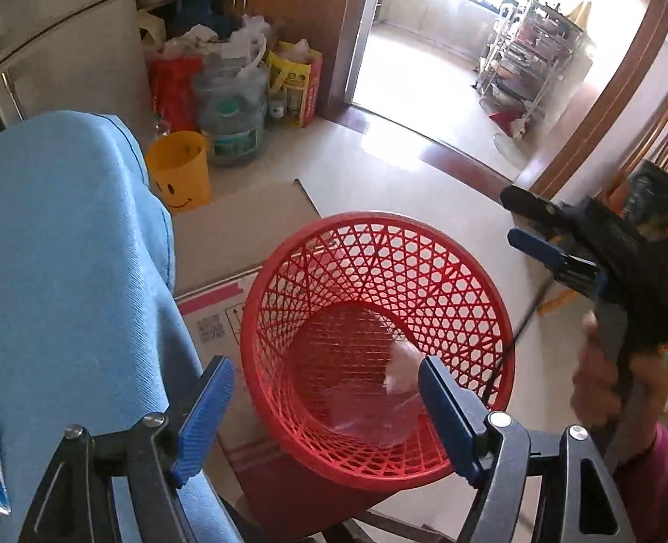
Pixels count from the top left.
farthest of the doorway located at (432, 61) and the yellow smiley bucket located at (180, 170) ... doorway
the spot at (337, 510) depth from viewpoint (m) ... 0.2
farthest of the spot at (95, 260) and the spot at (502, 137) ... spot at (502, 137)
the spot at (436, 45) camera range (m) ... 2.5
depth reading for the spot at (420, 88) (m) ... 1.7
